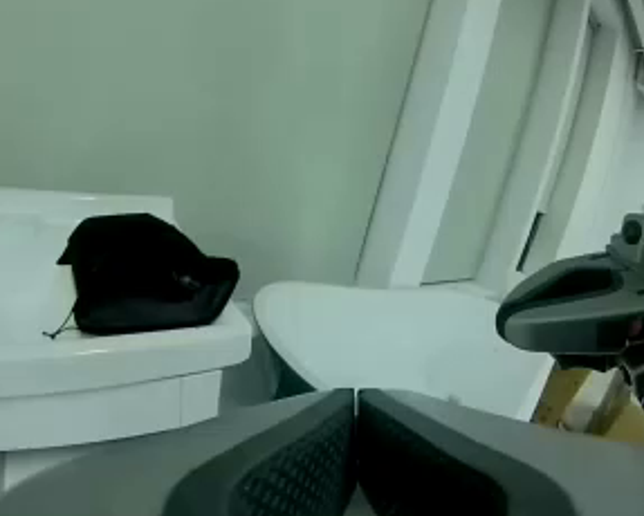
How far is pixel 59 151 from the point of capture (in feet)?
2.198

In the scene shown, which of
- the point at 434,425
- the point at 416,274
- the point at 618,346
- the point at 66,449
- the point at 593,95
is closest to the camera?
the point at 434,425

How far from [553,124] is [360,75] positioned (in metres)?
1.309

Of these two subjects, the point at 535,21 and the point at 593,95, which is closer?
the point at 535,21

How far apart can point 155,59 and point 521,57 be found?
1.751m

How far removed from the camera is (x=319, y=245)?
1.252 metres

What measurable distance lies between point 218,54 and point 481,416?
0.960m

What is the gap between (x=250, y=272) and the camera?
112.9 centimetres

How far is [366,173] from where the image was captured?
4.054ft

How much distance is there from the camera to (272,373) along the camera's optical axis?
624 mm

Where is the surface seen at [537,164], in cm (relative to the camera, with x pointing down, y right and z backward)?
(-51.8, 123.2, -167.6)

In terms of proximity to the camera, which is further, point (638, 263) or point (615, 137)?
point (615, 137)

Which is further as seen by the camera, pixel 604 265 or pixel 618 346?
pixel 604 265

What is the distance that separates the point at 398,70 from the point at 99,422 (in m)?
1.291

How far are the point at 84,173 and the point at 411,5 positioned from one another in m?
1.200

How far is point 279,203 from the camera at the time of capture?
1082 millimetres

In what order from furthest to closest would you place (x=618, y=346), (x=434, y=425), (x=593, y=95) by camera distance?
1. (x=593, y=95)
2. (x=618, y=346)
3. (x=434, y=425)

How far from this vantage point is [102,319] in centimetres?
35.0

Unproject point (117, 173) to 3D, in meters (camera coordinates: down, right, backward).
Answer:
(-0.204, -0.518, -0.773)

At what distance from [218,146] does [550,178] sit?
2375 mm

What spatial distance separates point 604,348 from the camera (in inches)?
6.65

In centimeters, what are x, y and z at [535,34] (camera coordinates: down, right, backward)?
(-123.6, 118.8, -144.7)

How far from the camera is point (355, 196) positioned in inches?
49.22
